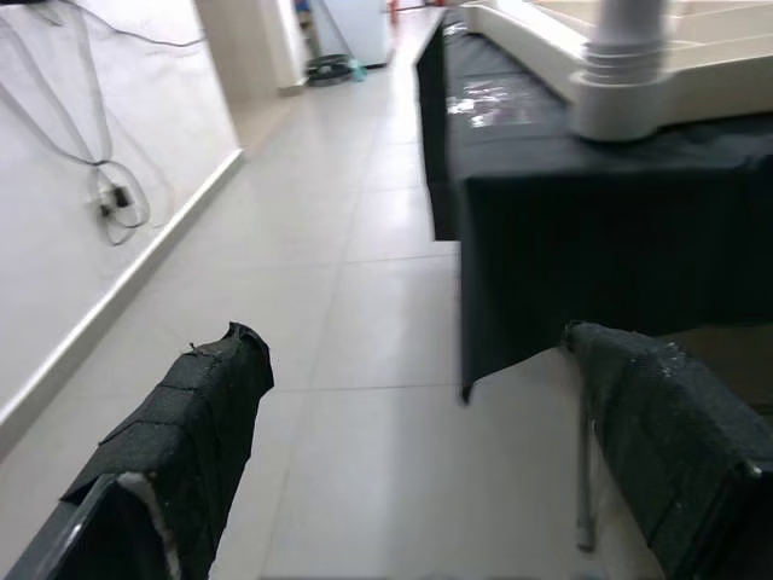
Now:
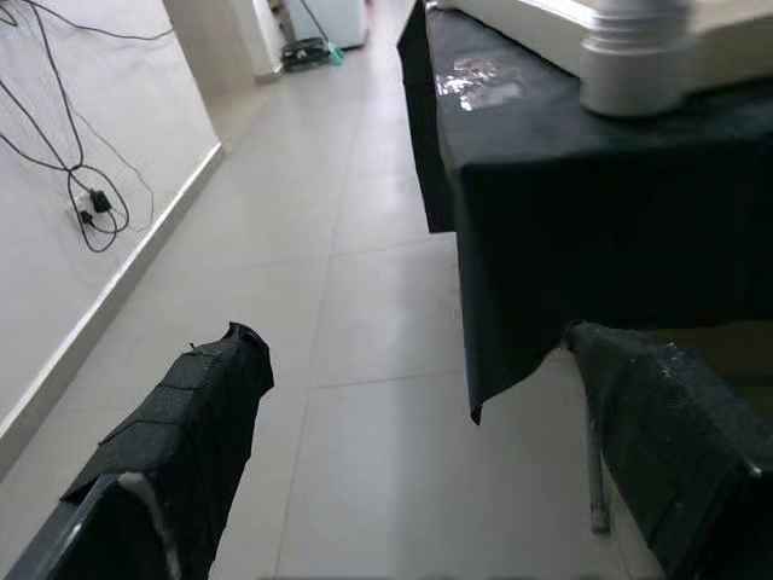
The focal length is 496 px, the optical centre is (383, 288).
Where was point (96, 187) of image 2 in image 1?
[120, 183]
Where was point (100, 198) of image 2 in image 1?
[123, 193]
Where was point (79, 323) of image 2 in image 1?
[92, 312]
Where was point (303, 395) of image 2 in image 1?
[304, 396]
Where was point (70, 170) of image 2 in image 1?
[97, 165]
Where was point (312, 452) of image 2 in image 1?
[308, 451]
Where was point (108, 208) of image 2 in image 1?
[129, 203]
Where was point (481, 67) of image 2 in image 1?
[493, 90]
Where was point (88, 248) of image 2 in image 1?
[106, 240]
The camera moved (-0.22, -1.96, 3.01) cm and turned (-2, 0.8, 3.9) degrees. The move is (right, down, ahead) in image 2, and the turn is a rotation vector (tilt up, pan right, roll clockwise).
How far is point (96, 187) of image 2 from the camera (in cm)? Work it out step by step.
Same point in image 1: (120, 183)
Lens distortion: small
Without the rotation = (120, 183) rotated by (2, -0.8, -3.9) degrees = (102, 183)
Shift in x = 102 - 96 = 6 px, too small to triangulate
Estimated depth ≈ 141.9 cm
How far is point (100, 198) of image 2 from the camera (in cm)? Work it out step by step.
Same point in image 1: (123, 193)
Lens distortion: small
Without the rotation = (123, 193) rotated by (2, -0.8, -3.9) degrees = (106, 193)
Shift in x = 106 - 100 = 6 px, too small to triangulate
Estimated depth ≈ 141.2 cm
